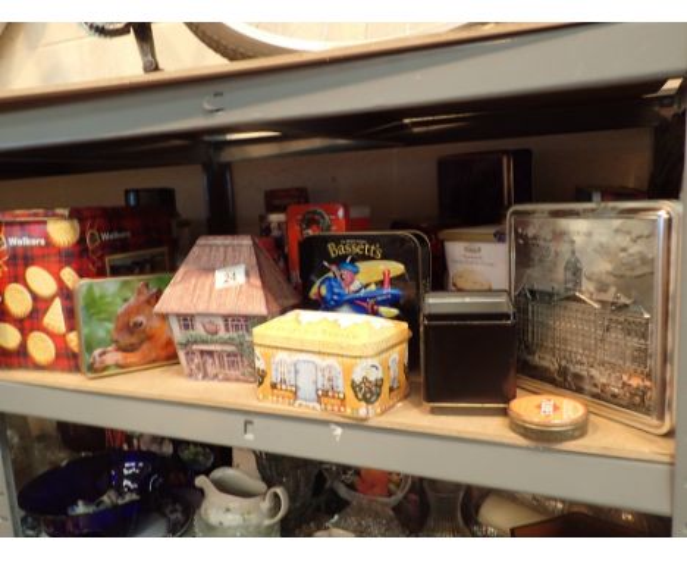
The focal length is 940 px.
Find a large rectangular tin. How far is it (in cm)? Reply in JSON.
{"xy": [599, 304], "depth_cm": 91.9}
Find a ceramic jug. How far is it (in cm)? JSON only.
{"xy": [240, 504], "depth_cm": 118.3}
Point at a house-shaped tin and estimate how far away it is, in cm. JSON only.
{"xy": [223, 306], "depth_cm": 108.6}
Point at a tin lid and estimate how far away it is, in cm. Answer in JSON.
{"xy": [332, 332], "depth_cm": 97.7}
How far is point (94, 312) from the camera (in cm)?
112.9
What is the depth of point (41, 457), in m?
1.524
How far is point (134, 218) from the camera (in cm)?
124.2
